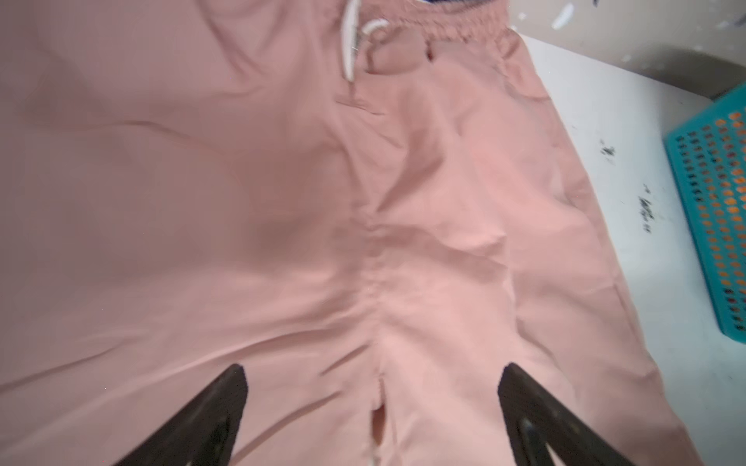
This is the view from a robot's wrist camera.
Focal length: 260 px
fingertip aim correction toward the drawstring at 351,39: Left: 16 millimetres / up: 125 millimetres
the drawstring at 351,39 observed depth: 251 millimetres
